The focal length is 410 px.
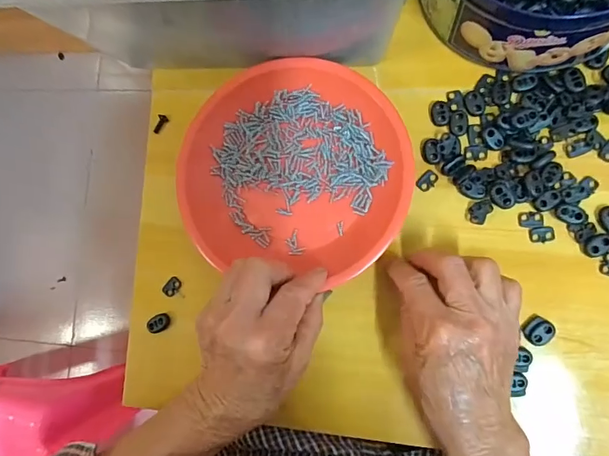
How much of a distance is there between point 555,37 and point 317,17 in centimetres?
17.5

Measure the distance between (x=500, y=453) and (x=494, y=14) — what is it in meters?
0.30

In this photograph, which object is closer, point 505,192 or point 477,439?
point 477,439

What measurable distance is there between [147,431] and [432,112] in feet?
1.12

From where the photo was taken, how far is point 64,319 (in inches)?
35.81

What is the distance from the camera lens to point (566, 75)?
33.0cm

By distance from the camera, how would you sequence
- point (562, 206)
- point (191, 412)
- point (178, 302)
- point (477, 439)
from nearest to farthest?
point (477, 439), point (191, 412), point (562, 206), point (178, 302)

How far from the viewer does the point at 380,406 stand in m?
0.35

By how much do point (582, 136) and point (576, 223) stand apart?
70mm

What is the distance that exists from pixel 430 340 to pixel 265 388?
0.11 metres

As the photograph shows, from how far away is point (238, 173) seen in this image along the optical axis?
1.200ft

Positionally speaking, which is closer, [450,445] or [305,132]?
[450,445]

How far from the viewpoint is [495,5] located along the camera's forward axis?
11.23 inches

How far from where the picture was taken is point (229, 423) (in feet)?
0.92

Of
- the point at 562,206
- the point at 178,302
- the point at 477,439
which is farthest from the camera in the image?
the point at 178,302

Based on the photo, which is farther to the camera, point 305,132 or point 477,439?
point 305,132

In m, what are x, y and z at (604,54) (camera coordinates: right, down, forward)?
(0.239, -0.138, 0.326)

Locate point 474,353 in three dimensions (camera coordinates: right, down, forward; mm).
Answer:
(109, 80, 262)

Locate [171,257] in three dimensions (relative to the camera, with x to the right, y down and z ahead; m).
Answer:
(-0.122, 0.027, 0.375)

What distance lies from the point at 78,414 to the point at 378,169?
0.62 m

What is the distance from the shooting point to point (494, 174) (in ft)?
1.10

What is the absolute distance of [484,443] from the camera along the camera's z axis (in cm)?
26.6

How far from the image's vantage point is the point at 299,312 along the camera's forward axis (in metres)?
0.28
